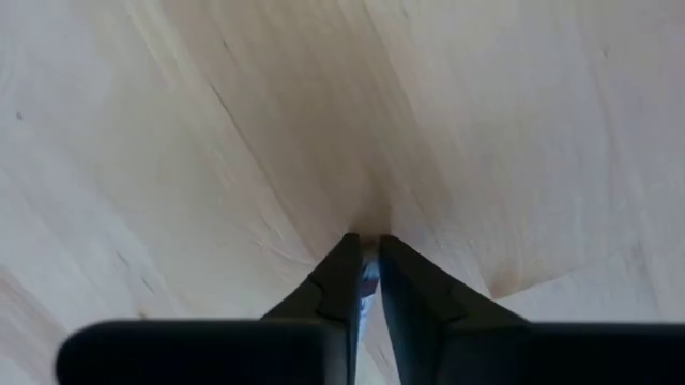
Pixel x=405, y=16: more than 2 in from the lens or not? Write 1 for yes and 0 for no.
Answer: 1
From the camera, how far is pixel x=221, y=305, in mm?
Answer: Roughly 109 mm.
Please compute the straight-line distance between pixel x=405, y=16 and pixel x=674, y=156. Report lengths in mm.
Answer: Roughly 85 mm.
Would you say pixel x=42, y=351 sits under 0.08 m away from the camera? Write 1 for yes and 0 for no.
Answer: 0
